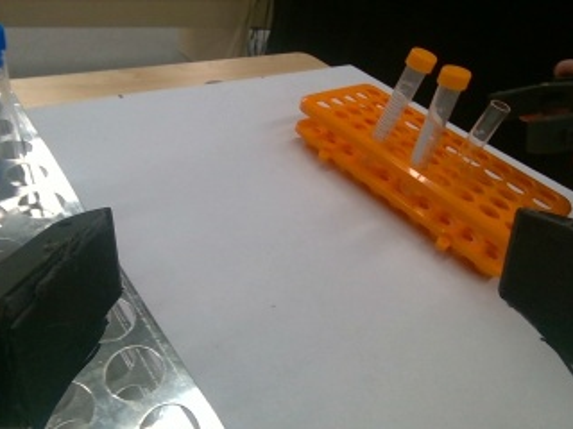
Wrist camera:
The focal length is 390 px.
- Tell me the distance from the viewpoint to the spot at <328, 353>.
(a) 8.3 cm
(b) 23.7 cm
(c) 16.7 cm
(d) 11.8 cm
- b
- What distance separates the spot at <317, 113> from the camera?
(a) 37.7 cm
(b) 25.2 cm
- a
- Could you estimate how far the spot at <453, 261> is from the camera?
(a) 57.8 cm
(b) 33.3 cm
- b
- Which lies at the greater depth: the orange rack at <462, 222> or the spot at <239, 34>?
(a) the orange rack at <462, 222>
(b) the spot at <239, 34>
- b
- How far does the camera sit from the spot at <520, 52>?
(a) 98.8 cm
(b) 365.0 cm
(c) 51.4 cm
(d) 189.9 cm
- a
